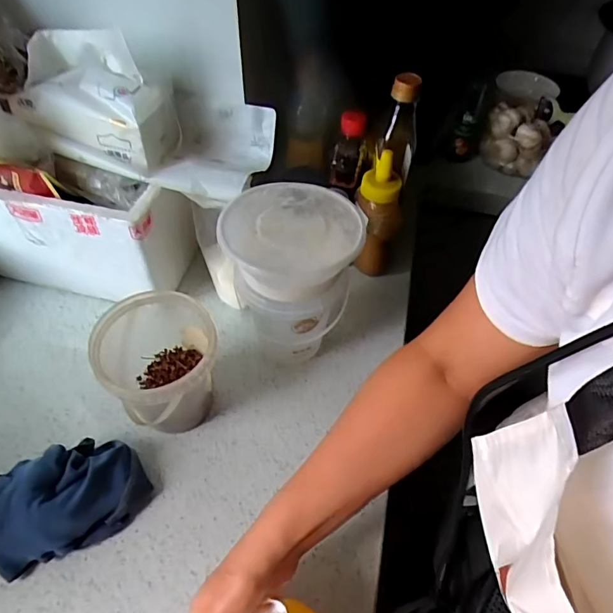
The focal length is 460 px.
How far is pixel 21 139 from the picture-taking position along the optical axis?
50.5 centimetres

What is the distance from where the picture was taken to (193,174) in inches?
20.48

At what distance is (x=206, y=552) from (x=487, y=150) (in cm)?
82.6

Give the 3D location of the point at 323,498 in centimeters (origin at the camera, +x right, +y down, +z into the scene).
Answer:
(1.3, 14.9, 35.7)

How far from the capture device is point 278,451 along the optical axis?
0.524m

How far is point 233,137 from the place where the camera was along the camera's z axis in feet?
1.928

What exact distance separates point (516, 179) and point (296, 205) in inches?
21.00

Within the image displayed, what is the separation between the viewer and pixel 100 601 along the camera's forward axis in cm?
42.9

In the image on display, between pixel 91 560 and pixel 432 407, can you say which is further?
pixel 91 560

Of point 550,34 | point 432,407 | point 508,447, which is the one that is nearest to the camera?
point 508,447

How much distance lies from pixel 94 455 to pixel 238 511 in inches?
6.31

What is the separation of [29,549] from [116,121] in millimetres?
432

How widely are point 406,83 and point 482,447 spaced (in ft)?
1.458

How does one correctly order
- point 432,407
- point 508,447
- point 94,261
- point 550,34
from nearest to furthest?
point 508,447 < point 432,407 < point 94,261 < point 550,34

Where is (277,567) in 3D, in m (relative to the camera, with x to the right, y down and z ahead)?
(-0.022, 0.201, 0.354)

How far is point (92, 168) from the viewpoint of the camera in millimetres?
548

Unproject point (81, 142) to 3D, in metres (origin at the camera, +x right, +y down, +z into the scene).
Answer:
(-0.251, -0.183, 0.521)

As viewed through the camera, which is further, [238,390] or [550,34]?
[550,34]

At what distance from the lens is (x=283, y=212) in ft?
1.582

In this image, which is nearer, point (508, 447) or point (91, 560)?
point (508, 447)

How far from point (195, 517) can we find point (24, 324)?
35.5cm

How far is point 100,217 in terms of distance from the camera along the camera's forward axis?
1.707 feet

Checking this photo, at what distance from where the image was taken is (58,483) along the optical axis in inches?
17.58
